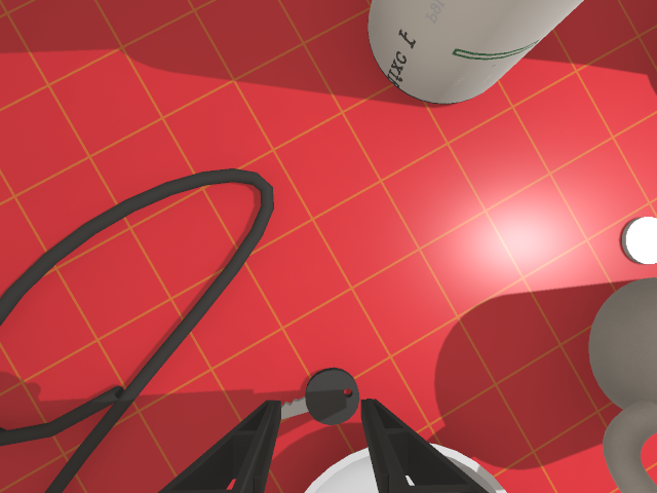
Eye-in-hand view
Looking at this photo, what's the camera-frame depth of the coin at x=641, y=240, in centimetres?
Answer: roughly 13.8cm
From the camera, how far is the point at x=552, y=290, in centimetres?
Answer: roughly 13.8cm
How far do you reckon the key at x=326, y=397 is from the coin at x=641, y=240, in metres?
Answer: roughly 0.159m
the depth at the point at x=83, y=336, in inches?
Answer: roughly 5.0in
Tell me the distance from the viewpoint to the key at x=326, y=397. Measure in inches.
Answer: roughly 5.1in
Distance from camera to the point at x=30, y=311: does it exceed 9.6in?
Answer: no
